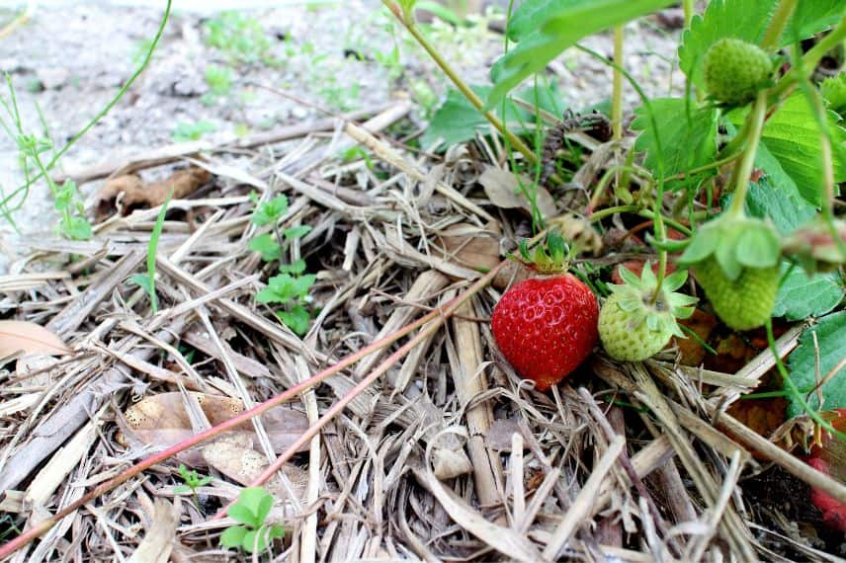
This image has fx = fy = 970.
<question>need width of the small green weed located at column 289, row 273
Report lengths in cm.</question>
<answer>2.0 cm</answer>
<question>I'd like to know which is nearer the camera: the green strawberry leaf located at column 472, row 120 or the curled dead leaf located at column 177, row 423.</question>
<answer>The curled dead leaf.</answer>
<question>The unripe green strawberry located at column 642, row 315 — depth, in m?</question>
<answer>0.275 m, roughly.</answer>
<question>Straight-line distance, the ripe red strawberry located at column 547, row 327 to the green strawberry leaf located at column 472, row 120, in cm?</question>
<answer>approx 12.1 cm</answer>
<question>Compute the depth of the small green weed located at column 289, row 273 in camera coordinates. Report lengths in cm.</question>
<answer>About 35.2 cm.</answer>
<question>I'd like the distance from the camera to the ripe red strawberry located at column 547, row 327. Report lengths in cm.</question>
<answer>Somewhere near 28.6 cm.</answer>
